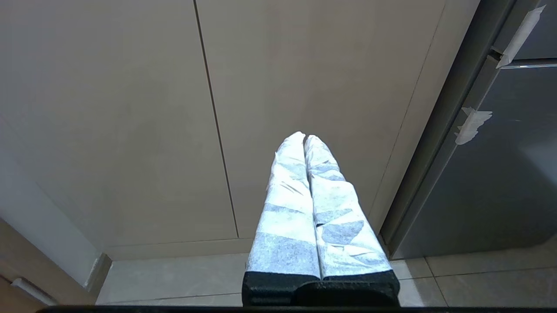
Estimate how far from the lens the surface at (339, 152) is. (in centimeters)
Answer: 71.3 centimeters
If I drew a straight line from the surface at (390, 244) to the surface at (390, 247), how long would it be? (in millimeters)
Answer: 13 millimeters
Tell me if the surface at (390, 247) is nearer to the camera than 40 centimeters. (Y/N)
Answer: N
